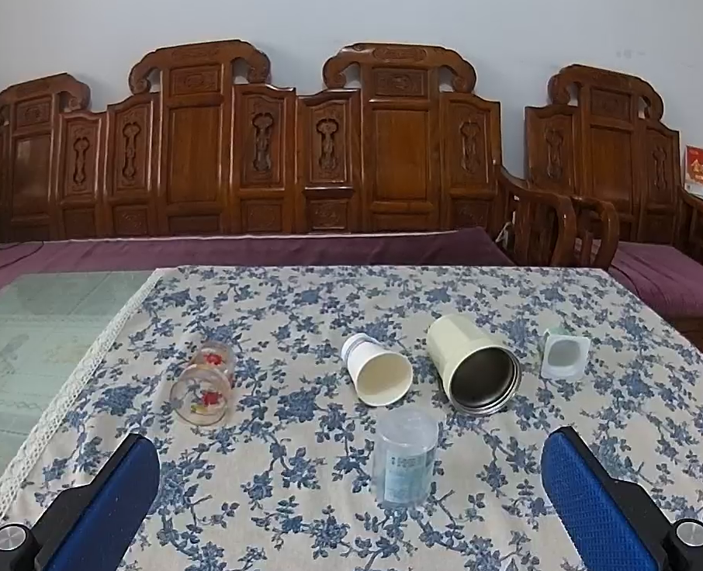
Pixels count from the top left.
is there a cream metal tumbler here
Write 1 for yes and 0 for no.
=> 1
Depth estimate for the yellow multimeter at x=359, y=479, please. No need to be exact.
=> not found
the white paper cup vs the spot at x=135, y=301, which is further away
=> the spot at x=135, y=301
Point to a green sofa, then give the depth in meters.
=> not found
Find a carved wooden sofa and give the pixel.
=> x=274, y=178
